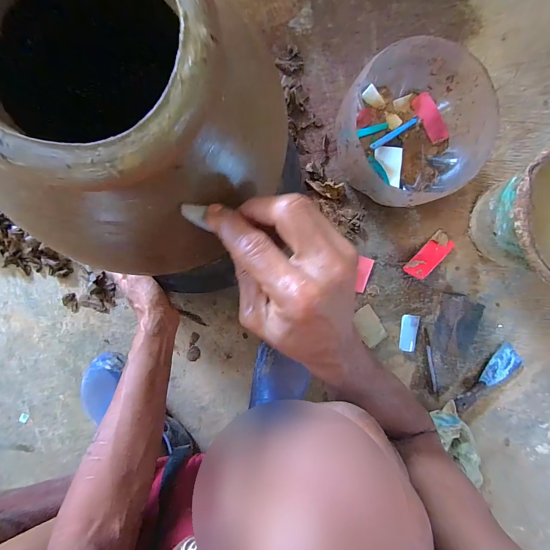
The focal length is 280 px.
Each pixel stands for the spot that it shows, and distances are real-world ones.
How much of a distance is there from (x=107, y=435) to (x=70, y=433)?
0.311 meters

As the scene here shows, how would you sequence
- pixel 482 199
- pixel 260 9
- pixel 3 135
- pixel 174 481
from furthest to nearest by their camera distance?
pixel 482 199 > pixel 260 9 > pixel 174 481 > pixel 3 135

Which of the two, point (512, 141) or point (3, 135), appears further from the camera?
point (512, 141)

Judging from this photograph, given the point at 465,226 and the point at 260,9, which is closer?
the point at 260,9

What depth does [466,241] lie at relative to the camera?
586 millimetres

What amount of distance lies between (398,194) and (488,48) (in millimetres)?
415

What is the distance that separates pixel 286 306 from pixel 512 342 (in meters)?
0.703

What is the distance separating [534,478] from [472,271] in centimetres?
49.7

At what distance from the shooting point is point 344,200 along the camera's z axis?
1.840ft

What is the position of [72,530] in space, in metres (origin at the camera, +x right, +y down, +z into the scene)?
(-0.200, 0.253, 0.282)

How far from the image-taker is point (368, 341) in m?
0.590

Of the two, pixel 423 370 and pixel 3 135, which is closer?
pixel 3 135

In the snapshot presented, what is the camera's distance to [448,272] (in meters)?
0.593

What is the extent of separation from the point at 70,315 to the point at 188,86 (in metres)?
0.546

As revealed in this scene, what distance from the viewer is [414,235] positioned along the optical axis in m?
0.583

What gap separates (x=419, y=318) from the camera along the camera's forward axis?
23.41 inches

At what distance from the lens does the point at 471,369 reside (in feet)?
2.017

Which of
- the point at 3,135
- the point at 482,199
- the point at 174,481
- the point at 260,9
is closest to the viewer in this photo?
the point at 3,135

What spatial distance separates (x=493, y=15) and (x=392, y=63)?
28.3 centimetres

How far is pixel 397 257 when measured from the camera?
1.912 ft

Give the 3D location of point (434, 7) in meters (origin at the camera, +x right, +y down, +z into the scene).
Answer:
(0.309, -0.517, 0.550)

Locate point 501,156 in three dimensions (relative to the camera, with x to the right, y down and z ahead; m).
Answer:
(0.470, -0.245, 0.591)

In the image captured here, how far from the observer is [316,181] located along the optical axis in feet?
1.787
